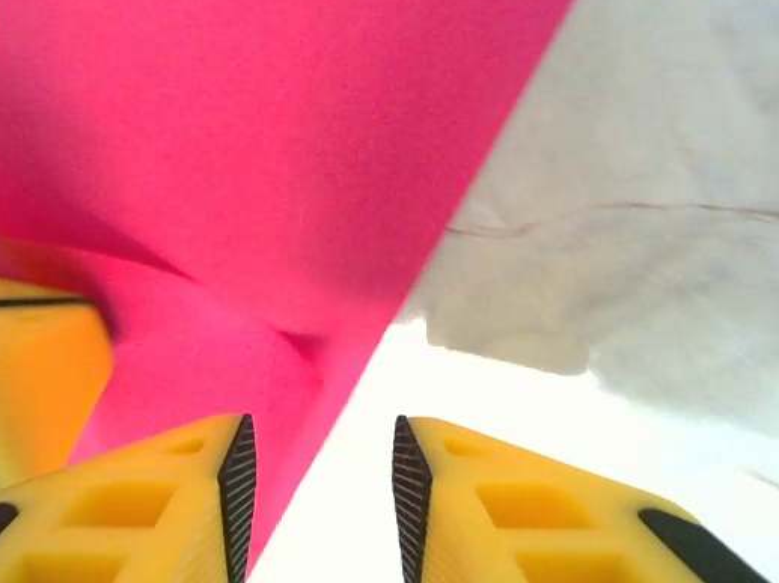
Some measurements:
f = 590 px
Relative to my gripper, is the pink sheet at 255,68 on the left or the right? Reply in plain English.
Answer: Relative to my fingers, the pink sheet at 255,68 is on my left.
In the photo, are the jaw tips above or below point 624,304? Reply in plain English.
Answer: The jaw tips appear below point 624,304 in the photo.
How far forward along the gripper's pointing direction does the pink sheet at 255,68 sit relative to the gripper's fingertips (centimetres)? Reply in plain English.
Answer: The forward offset of the pink sheet at 255,68 from the gripper's fingertips along the approach axis is 3.3 cm.
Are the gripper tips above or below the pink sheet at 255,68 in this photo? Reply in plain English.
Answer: In the photo, the gripper tips are below the pink sheet at 255,68.
